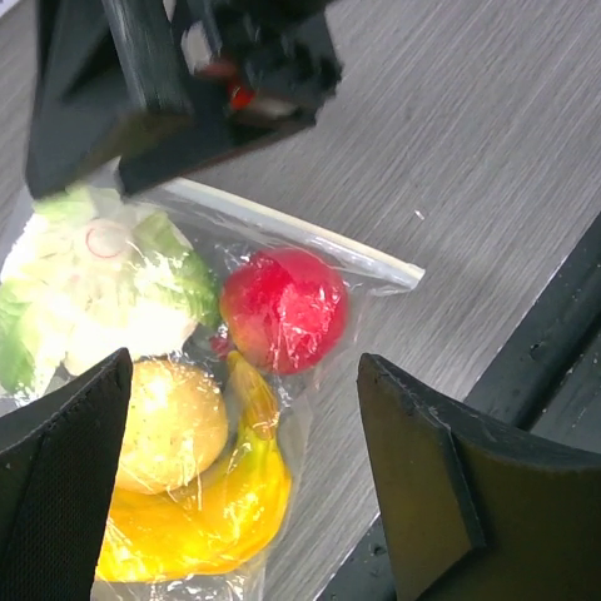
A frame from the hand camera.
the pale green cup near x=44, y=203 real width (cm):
Not visible.
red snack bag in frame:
No.
